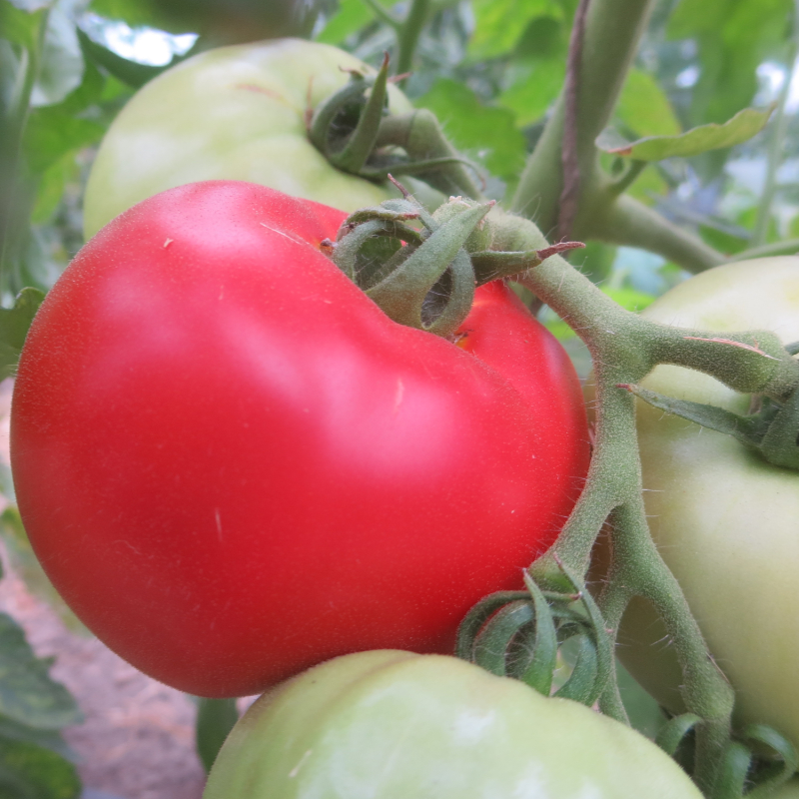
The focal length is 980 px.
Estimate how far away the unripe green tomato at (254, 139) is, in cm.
17.7
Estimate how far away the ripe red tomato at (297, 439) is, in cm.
11.6
